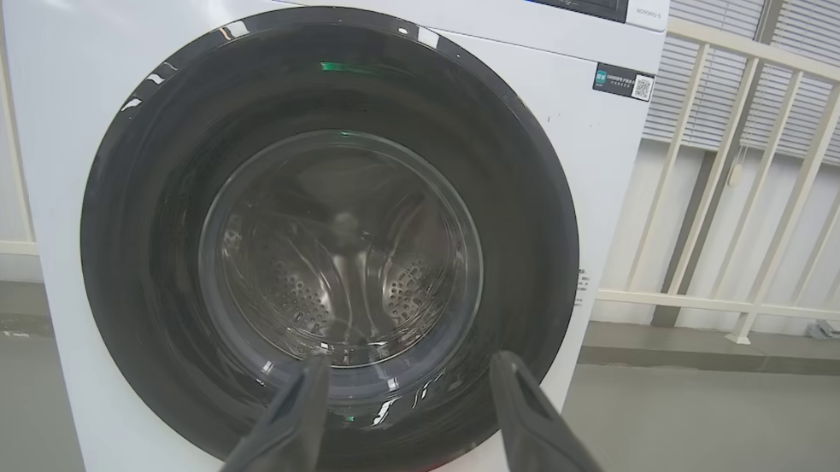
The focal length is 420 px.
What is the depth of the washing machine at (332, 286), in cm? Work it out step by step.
Real size: about 58.5 cm
Opposite edges: (46, 286), (597, 286)
Size in the image = 597 - 46 = 551 px
Distance from the camera = focal length * real size / size in the image = 420 * 58.5 / 551 = 44.6 cm
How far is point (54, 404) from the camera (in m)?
0.88
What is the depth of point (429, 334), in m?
0.51
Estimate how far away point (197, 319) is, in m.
0.43
